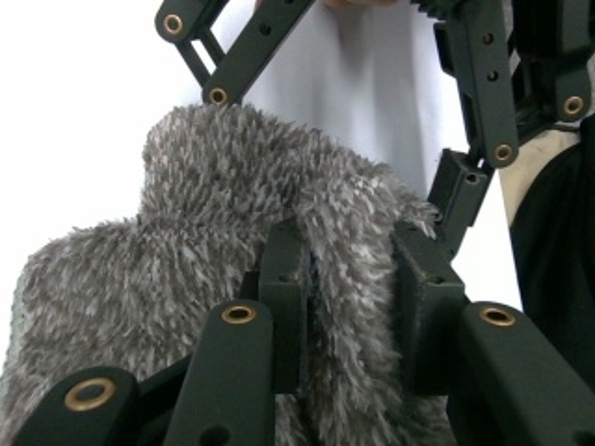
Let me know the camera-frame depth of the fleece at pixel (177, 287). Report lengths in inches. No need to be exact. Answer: Its depth is about 4 in.
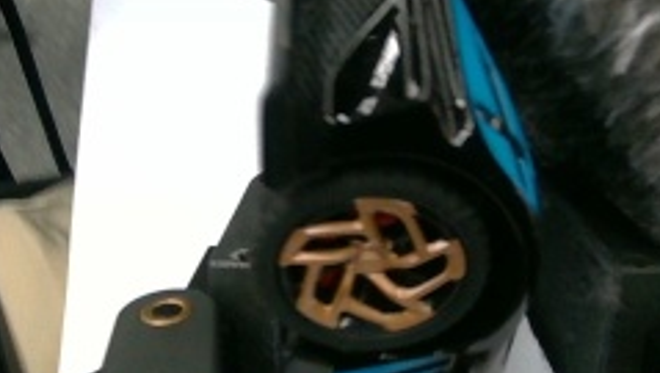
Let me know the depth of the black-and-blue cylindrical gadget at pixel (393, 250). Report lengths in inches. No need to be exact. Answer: Its depth is about 3 in.
